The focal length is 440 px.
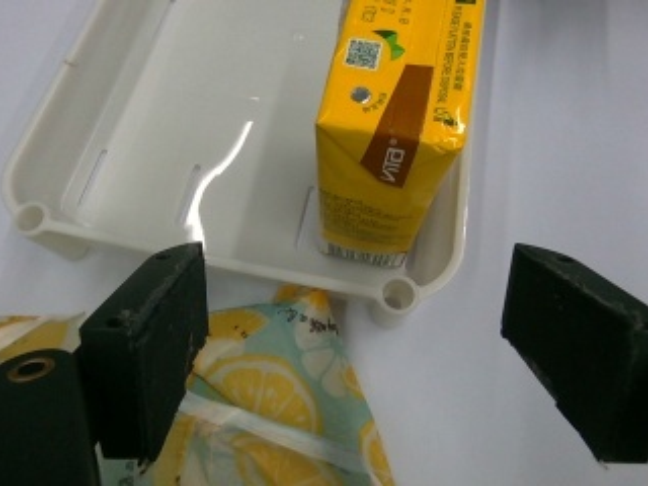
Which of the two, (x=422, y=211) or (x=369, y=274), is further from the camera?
(x=369, y=274)

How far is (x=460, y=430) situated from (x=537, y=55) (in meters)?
0.218

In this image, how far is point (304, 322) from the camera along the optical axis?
180mm

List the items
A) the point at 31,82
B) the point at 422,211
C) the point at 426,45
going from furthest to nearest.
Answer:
the point at 31,82, the point at 422,211, the point at 426,45

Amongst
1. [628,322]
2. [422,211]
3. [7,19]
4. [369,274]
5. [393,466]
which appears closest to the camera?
[628,322]

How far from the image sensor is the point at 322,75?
0.262m

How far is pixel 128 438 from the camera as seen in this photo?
68 mm

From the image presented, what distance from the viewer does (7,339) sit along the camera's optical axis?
137 mm

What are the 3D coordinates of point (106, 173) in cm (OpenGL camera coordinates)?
(-12.1, 3.9, -24.2)

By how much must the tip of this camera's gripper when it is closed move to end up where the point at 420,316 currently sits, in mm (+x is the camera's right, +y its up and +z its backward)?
(37, -27, -95)

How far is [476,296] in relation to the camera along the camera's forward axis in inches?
8.34

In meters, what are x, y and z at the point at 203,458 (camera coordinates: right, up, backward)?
(-0.039, -0.070, -0.141)

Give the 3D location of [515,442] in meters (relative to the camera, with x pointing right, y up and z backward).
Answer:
(0.082, -0.086, -0.189)

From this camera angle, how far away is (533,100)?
0.828 feet

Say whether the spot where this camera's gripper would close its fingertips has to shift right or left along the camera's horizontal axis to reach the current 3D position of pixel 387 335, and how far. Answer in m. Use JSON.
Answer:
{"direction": "right", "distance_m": 0.022}

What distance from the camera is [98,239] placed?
18.6cm

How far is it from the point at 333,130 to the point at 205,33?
205mm

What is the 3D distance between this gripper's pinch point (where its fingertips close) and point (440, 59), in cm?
6.5

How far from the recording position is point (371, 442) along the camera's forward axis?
178mm

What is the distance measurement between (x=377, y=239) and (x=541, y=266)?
93mm

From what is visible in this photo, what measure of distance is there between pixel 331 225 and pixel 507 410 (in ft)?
0.372

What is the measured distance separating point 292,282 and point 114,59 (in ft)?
0.599

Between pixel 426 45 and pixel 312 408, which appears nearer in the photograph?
pixel 426 45

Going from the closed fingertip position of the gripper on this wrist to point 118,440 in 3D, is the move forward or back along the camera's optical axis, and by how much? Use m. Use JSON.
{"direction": "back", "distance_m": 0.045}

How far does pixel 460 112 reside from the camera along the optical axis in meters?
0.118

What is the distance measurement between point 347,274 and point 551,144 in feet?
0.445

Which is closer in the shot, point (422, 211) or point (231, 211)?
point (422, 211)
